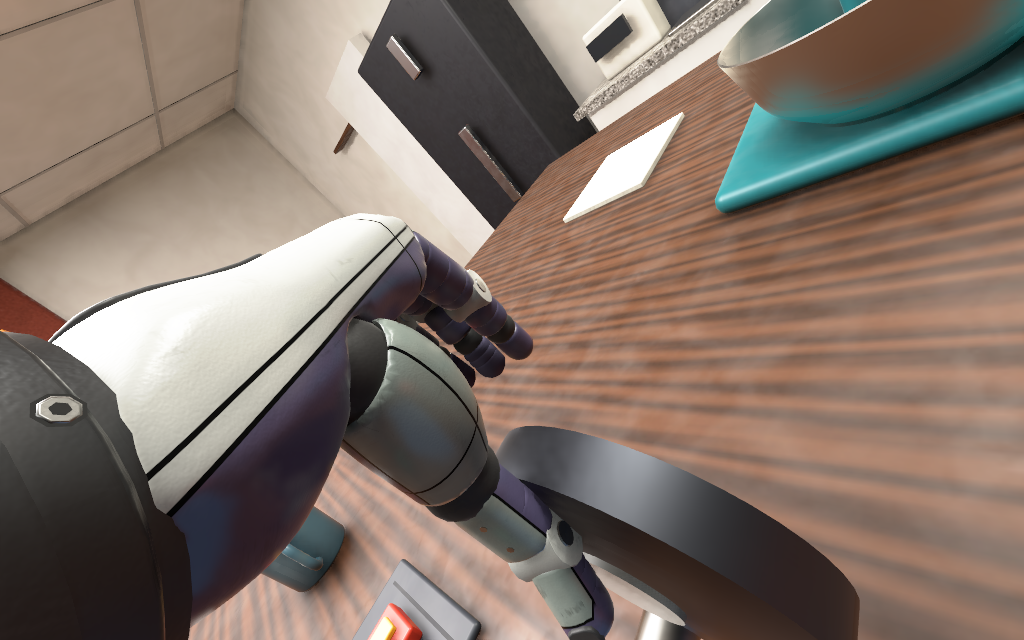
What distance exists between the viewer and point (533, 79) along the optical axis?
205.9 centimetres

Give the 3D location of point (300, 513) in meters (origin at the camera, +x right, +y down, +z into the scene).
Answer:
(-0.033, 0.030, 0.064)

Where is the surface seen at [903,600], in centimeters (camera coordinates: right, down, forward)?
(16.7, 12.0, 17.5)

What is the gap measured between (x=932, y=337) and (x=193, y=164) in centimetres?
526.4

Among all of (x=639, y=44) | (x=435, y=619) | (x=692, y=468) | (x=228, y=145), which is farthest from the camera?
(x=228, y=145)

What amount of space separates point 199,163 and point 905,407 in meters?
5.273

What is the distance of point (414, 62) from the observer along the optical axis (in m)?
2.032

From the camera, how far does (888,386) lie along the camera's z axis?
9.31 inches

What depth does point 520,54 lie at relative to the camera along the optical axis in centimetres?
202.8

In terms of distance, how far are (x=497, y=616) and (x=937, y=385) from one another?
1.030 feet

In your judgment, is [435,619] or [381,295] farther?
[435,619]

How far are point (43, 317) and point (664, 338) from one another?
188.46 inches

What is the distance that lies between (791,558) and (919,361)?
0.221m

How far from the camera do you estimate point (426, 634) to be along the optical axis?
326 mm

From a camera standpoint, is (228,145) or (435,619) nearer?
(435,619)

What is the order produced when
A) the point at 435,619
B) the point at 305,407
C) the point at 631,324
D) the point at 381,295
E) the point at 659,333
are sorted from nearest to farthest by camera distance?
the point at 305,407 → the point at 381,295 → the point at 435,619 → the point at 659,333 → the point at 631,324

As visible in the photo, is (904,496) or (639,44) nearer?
(904,496)

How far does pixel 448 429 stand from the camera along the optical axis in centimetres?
8.9

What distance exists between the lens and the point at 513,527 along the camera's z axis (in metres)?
0.107

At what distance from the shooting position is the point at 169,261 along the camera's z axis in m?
3.783

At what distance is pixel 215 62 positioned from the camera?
3437 mm

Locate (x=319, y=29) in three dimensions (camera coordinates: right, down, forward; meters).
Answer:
(-1.387, -2.093, 2.949)

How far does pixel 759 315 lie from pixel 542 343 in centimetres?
27.9
